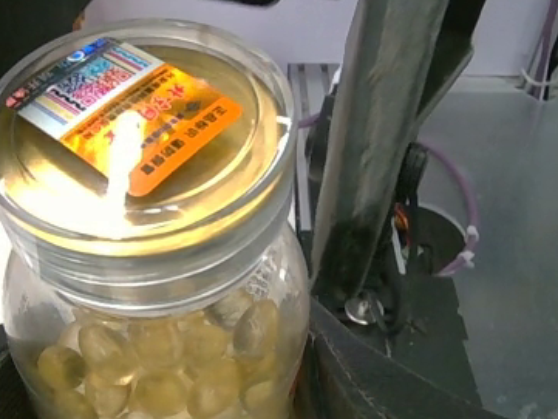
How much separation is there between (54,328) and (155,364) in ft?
0.050

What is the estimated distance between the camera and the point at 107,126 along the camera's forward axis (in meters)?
0.069

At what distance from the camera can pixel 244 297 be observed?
8.4cm

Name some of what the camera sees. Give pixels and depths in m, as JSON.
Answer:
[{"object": "lid", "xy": [135, 136], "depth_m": 0.068}, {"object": "jar", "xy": [142, 313], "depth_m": 0.073}]

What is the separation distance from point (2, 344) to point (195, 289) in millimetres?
49

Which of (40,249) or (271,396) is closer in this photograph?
(40,249)

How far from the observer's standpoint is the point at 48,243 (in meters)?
0.062

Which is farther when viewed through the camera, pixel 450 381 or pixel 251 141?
pixel 450 381

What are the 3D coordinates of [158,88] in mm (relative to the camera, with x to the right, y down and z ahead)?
(-15, -15, 73)

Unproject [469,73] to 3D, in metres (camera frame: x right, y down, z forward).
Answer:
(0.233, -0.168, 0.790)

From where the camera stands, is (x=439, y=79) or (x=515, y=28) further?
(x=515, y=28)

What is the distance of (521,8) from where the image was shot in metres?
0.735

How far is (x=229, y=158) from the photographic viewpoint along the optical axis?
0.069 meters

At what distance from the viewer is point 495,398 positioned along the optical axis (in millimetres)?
451

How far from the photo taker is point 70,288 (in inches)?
2.71

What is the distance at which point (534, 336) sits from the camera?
49.7 centimetres

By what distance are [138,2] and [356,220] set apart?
0.728 meters

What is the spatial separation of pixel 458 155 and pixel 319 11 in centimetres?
24.5
